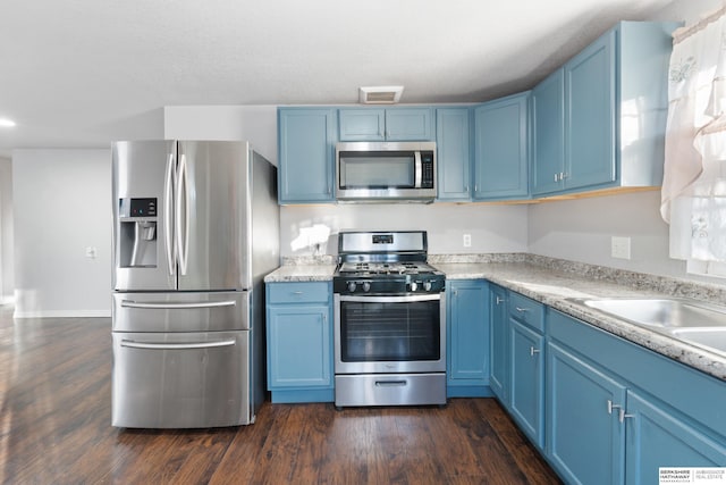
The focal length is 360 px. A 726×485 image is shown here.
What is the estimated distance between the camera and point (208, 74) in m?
2.49

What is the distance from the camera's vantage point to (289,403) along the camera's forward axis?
2.59 meters

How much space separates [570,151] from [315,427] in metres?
2.24

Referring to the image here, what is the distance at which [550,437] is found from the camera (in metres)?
1.74

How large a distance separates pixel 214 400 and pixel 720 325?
2.48 metres

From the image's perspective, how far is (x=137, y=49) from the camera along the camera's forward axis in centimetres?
215

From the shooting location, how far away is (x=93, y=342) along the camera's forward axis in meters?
3.93

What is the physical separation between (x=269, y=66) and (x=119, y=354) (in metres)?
2.04

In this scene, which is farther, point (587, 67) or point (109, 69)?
point (109, 69)

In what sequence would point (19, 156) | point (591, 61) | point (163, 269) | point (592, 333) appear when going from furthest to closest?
point (19, 156) → point (163, 269) → point (591, 61) → point (592, 333)

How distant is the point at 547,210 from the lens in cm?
290

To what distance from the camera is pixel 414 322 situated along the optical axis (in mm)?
2475

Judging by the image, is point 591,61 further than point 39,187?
No

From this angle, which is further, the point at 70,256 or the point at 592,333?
the point at 70,256

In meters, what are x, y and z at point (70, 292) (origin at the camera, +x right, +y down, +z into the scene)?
(-4.05, 0.69, 5.02)

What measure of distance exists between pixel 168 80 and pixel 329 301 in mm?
1944

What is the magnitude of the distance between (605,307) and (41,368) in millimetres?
4309

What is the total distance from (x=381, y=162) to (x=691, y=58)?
172 cm

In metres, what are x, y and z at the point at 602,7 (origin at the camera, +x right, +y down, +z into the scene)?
(1.18, -1.15, 1.78)

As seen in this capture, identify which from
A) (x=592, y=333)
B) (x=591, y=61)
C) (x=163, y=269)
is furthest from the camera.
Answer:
(x=163, y=269)

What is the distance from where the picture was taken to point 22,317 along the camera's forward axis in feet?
16.3

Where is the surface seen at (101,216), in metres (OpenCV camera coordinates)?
(-3.61, -0.36, 5.00)

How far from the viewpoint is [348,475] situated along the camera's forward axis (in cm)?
183
